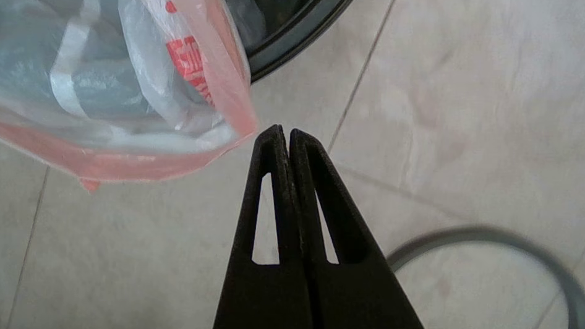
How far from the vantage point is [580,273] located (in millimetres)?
473

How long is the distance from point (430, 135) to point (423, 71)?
0.068 metres

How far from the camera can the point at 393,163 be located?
0.449 metres

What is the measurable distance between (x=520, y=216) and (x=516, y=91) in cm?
13.7

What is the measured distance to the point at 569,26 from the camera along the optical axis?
1.355ft

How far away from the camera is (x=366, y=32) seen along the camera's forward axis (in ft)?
1.372

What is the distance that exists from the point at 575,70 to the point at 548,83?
1.03 inches

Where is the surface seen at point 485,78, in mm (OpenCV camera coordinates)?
(196, -89, 426)

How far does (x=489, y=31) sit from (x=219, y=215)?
13.73 inches

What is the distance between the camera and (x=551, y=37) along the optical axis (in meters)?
0.416

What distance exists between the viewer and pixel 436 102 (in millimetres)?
433

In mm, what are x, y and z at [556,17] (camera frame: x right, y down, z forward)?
(257, -144, 411)

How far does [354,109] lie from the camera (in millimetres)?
437

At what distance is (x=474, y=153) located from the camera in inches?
17.51

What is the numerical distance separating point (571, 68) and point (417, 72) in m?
0.149

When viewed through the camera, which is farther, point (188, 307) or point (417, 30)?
point (188, 307)

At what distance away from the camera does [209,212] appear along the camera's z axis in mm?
470

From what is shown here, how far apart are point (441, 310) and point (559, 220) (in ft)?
0.532

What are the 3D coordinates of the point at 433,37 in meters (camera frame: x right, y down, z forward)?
(0.141, -0.130, 0.418)
